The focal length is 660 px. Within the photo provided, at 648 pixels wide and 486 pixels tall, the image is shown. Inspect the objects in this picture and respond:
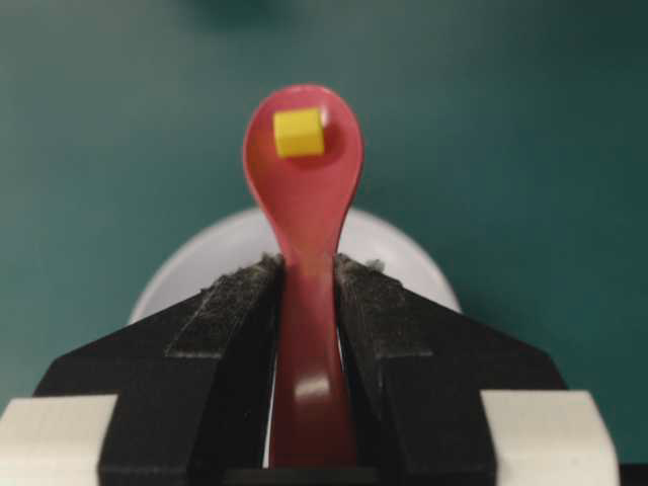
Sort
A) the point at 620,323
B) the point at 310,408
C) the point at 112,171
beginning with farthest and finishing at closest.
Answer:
1. the point at 112,171
2. the point at 620,323
3. the point at 310,408

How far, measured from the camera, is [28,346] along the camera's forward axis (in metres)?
0.373

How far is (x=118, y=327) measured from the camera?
0.375 m

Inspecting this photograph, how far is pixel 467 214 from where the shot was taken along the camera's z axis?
1.306 feet

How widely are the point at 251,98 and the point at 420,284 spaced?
0.212 meters

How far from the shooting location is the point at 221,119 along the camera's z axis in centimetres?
44.8

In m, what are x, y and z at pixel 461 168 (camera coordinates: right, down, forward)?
(0.089, -0.053, 0.416)

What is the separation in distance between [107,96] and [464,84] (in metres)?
0.249

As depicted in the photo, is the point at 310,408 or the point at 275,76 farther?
the point at 275,76

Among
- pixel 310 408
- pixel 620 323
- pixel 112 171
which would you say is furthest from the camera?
pixel 112 171

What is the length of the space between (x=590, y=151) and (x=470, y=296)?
132 millimetres

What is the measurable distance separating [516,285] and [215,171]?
200 mm

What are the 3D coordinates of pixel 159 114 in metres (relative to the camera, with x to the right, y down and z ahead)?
(-0.111, -0.095, 0.454)

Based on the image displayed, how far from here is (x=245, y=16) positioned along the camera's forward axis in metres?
0.497

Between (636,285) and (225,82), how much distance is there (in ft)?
0.973

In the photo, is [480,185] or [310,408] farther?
[480,185]

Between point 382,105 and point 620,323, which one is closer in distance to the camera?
point 620,323

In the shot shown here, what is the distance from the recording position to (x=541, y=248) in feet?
1.257

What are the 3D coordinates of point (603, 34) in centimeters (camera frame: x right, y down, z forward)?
(20.1, -15.4, 46.4)

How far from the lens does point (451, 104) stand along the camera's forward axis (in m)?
0.442

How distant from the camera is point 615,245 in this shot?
381 mm

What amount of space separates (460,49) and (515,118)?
0.237 feet

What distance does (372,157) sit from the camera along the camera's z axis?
424 mm
